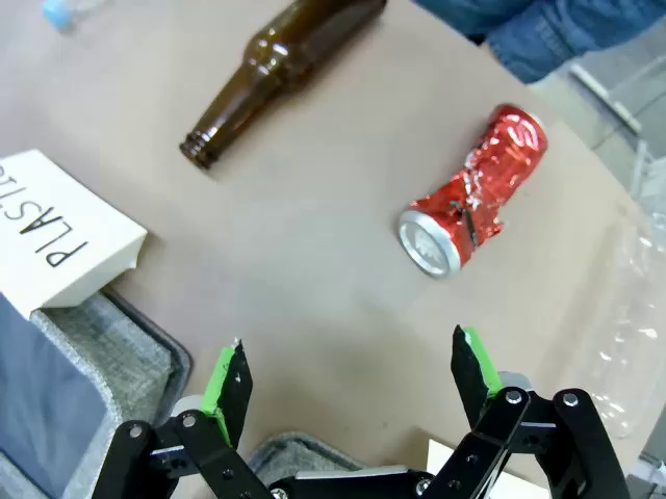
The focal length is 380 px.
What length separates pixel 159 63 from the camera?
0.832 ft

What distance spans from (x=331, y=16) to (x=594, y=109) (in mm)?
1820

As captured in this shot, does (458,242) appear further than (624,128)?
No

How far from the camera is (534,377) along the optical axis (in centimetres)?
26.4

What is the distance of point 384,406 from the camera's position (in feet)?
0.816

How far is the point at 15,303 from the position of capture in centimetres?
13.1

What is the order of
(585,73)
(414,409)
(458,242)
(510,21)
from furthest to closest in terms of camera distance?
(585,73) → (510,21) → (414,409) → (458,242)

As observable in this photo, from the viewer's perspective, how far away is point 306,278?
9.90 inches

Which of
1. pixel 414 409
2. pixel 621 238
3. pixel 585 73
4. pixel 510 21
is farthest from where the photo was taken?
pixel 585 73

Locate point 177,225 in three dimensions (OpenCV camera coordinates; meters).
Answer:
(-0.106, -0.021, 0.245)

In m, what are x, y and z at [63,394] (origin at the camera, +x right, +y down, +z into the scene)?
(-0.194, 0.100, 0.213)

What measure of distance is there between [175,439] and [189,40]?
290mm

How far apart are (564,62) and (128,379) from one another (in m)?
0.535

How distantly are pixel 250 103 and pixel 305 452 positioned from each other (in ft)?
0.750

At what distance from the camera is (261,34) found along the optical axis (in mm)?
221

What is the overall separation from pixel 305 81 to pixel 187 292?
16.9 cm

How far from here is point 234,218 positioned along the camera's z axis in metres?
0.250

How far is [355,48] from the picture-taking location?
27.3 cm

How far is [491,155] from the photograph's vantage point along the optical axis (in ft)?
0.770

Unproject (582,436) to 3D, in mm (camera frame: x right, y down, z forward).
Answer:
(63, 45, 73)

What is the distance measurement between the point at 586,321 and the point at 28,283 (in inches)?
15.40

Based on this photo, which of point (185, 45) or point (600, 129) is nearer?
point (185, 45)

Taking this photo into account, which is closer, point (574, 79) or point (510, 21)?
point (510, 21)
